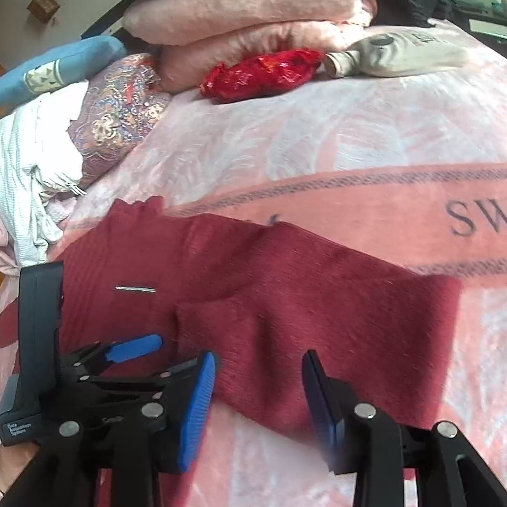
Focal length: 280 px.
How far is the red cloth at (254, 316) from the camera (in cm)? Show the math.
Physical span ≈ 15.8 cm
Endpoints: (226, 402), (285, 223)
Apparent span = sqrt((285 - 226)^2 + (402 - 223)^2) = 188 px
Depth = focal length * physical span / apparent span = 280 * 15.8 / 188 = 23.5 cm
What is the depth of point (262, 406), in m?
0.196
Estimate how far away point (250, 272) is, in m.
0.240
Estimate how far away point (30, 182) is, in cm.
44.1
